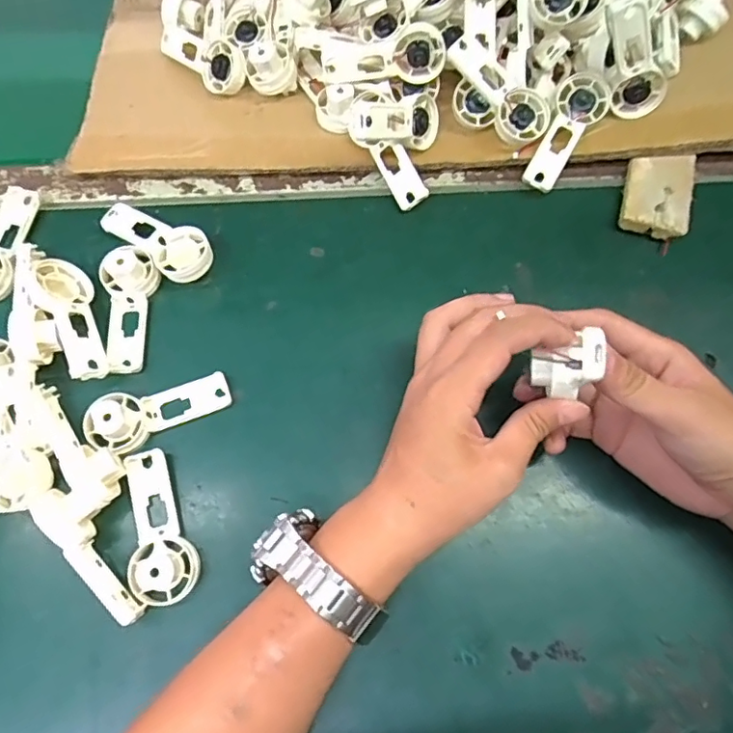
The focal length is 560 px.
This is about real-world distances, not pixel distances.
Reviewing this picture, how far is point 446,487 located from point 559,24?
0.350m

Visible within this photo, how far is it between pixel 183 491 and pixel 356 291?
7.26 inches

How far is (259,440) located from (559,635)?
224 millimetres

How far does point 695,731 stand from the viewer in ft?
1.054

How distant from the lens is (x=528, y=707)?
32.5 centimetres

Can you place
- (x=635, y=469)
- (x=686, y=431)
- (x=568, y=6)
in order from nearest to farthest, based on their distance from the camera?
(x=686, y=431) → (x=635, y=469) → (x=568, y=6)

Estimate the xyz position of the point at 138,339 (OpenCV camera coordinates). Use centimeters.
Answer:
(-16.3, -1.9, 39.8)

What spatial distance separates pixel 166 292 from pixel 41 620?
227mm

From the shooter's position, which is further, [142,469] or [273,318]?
[273,318]

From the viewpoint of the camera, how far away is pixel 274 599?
0.292 m

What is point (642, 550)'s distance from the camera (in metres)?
0.362

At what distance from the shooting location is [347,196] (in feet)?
1.457

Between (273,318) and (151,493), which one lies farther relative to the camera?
(273,318)

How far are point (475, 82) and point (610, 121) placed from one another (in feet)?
0.354

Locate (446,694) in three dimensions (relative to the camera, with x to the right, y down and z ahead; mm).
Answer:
(46, 192, 325)

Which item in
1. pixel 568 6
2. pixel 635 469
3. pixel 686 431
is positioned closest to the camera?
pixel 686 431

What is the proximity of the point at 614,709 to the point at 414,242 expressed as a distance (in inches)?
12.99

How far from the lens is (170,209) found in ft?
1.439

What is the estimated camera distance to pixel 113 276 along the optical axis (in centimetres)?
39.4

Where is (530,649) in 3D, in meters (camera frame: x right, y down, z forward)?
(0.099, 0.171, 0.337)

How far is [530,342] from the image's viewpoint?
290 mm

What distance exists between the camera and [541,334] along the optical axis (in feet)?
0.952

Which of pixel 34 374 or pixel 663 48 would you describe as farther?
pixel 663 48
